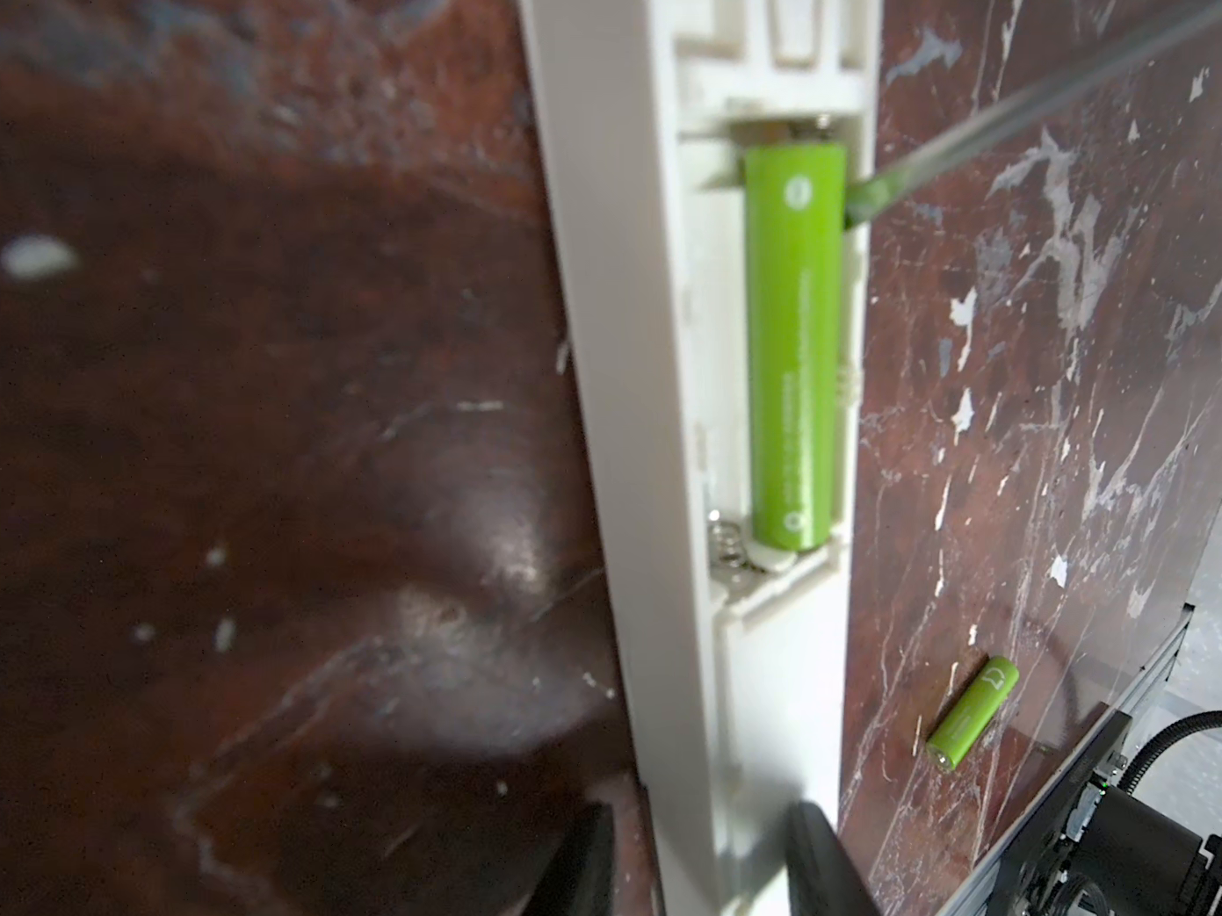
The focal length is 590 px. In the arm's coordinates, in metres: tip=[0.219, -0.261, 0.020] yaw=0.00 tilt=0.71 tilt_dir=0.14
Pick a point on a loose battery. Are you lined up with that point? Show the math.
Loose battery: at (973, 710)
Where the gripper would land if lowered vertically: (695, 842)
Offset right in the picture ≈ 0.127 m
Offset up in the picture ≈ -0.049 m (measured in the arm's xy plane; from this camera angle, the point appears above the landing spot)
Picture right, in the arm's axes = (cos(yaw), sin(yaw)) = (cos(0.00), sin(0.00)) = (1.000, 0.000)
Picture up, in the arm's axes = (-sin(yaw), cos(yaw)) = (0.000, 1.000)
Move = offset right · picture right + offset up · picture up = 0.127 · (1.000, 0.000) + (-0.049) · (0.000, 1.000) = (0.127, -0.049) m
Target = tip + move = (0.219, -0.261) + (0.127, -0.049) = (0.346, -0.310) m
Distance to move = √(0.127² + (-0.049)²) = 0.136 m
Lined up (within 0.02 m)? 0.136 ≥ 0.02, so no
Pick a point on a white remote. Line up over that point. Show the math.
White remote: at (644, 434)
Where the gripper would land if lowered vertically: (695, 842)
Offset right in the picture ≈ -0.006 m
Offset up in the picture ≈ 0.064 m
Picture right, in the arm's axes = (cos(yaw), sin(yaw)) = (cos(0.00), sin(0.00)) = (1.000, 0.000)
Picture up, in the arm's axes = (-sin(yaw), cos(yaw)) = (0.000, 1.000)
Move = offset right · picture right + offset up · picture up = -0.006 · (1.000, 0.000) + 0.064 · (0.000, 1.000) = (-0.006, 0.064) m
Target = tip + move = (0.219, -0.261) + (-0.006, 0.064) = (0.213, -0.197) m
Distance to move = √((-0.006)² + 0.064²) = 0.064 m
Lined up to begin with (within 0.02 m)? 0.064 ≥ 0.02, so no
